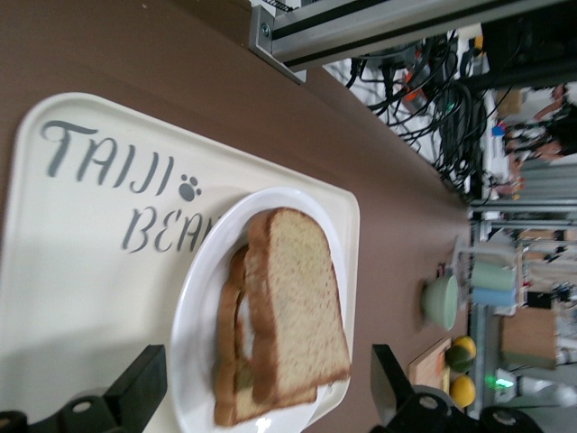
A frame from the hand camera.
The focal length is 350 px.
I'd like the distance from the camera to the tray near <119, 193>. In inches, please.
8.3 inches

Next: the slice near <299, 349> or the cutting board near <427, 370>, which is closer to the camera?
the slice

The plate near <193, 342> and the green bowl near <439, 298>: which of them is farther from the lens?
the green bowl

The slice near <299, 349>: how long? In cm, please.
13.4 centimetres

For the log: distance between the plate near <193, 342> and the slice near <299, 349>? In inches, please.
3.1 inches

